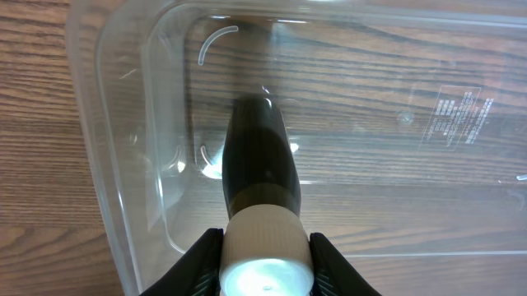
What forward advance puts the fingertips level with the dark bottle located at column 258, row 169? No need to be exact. 2 centimeters
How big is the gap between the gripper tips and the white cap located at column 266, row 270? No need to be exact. 2 centimeters
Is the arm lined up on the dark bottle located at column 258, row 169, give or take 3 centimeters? Yes
